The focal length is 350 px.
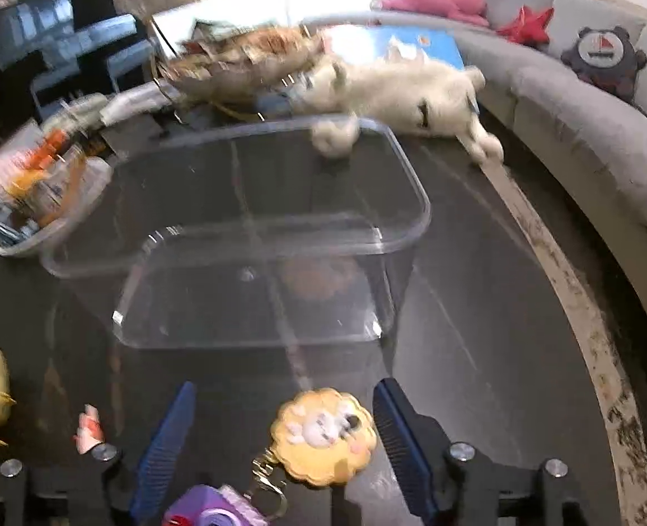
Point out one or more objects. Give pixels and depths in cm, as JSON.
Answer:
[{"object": "bin", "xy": [238, 206], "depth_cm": 31.3}, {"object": "cookie-shaped keychain", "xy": [322, 441], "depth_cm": 16.7}]

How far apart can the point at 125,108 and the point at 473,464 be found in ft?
2.561

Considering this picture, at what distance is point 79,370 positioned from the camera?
21.0 centimetres

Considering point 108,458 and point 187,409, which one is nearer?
point 108,458

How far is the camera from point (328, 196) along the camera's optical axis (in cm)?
30.8

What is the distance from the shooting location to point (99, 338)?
0.231 metres

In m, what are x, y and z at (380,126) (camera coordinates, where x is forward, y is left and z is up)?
(0.248, -0.045, 0.105)

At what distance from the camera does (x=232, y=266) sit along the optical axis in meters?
0.164

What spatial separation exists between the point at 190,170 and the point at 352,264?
18.5 cm

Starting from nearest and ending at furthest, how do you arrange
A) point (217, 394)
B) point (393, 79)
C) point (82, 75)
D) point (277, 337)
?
point (217, 394) < point (277, 337) < point (393, 79) < point (82, 75)

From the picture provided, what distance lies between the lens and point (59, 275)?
155 millimetres

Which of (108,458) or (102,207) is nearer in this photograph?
(108,458)

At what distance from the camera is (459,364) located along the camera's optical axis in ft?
0.685

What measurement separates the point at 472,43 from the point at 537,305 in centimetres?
141.0

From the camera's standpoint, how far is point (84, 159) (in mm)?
361

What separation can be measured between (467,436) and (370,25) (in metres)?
1.958

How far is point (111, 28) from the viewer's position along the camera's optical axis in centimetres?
145.3

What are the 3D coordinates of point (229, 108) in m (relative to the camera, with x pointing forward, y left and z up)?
(0.552, 0.160, 0.277)
